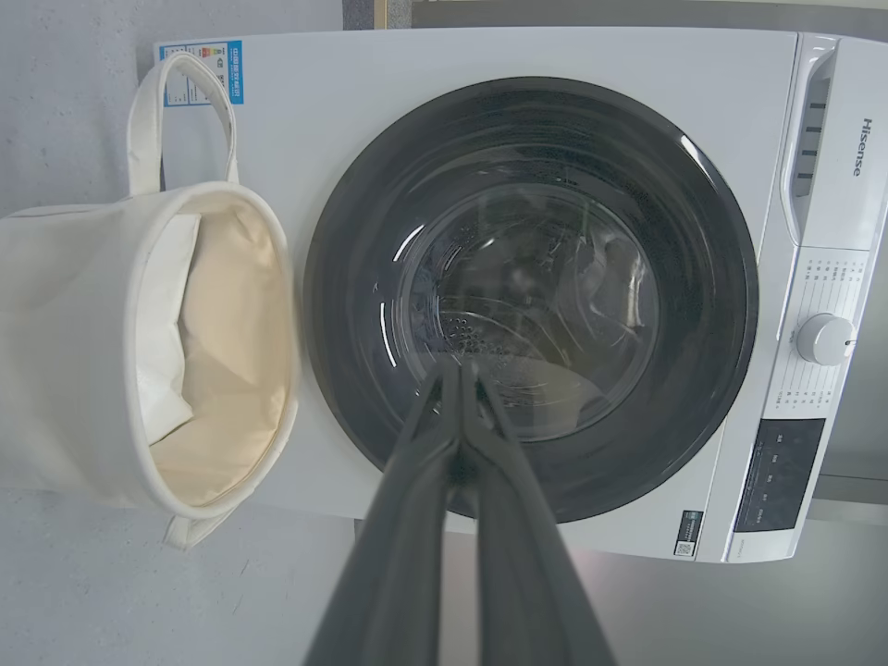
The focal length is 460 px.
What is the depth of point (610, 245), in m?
0.499
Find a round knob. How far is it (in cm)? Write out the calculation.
Pixel: (823, 337)
Endpoints: (815, 363), (831, 313)
Size in pixels = sqrt((831 - 815)**2 + (363 - 313)**2) = 52 px
Actual size ~ 5.3 cm
Depth = focal length * actual size / size in pixels = 460 * 5.3 / 52 = 46.9 cm
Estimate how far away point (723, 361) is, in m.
0.462
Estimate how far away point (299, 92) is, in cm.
50.2
